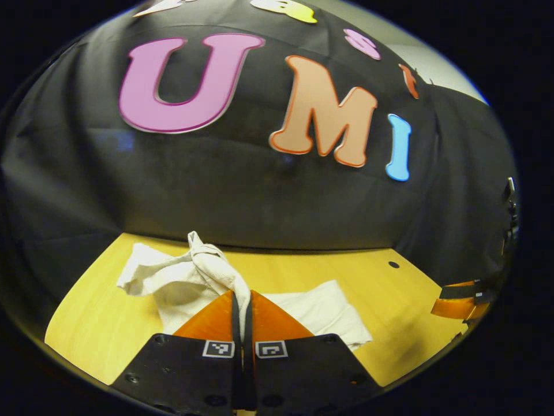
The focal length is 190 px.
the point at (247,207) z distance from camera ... 0.423 m
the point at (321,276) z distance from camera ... 0.452 m
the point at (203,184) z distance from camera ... 0.370 m
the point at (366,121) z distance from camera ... 0.400 m
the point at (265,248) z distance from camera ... 0.509 m
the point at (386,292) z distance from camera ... 0.408 m
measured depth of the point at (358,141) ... 0.422 m
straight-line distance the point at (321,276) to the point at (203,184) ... 0.391 m
